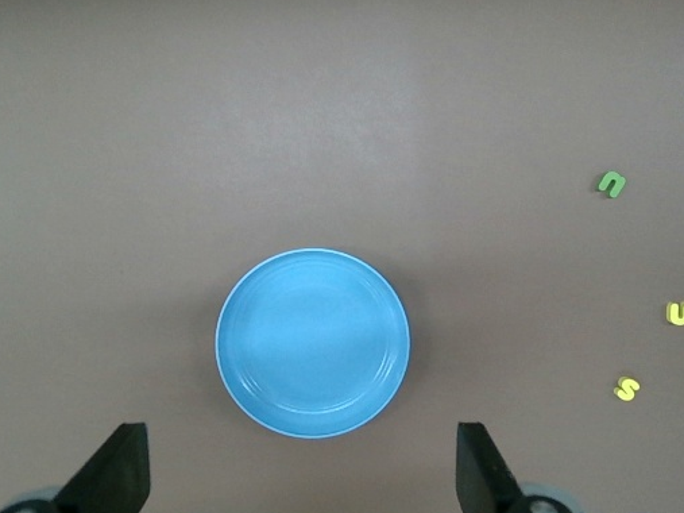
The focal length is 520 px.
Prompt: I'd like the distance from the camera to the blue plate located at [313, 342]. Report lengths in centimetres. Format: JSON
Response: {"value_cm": 55.3}

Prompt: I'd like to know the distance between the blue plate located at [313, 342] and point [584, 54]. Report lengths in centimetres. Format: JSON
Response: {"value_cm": 41.3}

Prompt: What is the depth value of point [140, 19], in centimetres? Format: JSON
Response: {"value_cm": 51.3}

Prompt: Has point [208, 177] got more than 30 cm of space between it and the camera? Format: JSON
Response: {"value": true}

